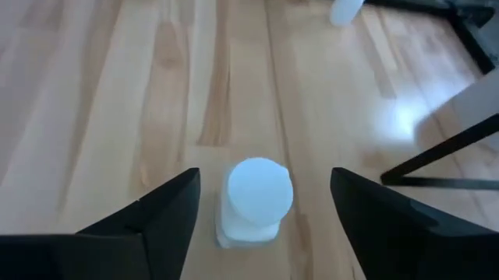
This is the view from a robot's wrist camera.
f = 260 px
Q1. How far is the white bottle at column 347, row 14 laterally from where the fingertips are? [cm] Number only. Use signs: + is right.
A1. +13.7

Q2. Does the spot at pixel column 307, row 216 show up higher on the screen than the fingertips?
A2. no

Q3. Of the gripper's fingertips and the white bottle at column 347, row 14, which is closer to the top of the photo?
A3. the white bottle at column 347, row 14

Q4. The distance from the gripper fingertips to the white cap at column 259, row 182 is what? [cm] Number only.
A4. 3.9

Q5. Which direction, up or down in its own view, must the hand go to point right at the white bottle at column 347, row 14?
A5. up

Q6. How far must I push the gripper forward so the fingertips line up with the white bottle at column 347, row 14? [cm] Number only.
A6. 32.0

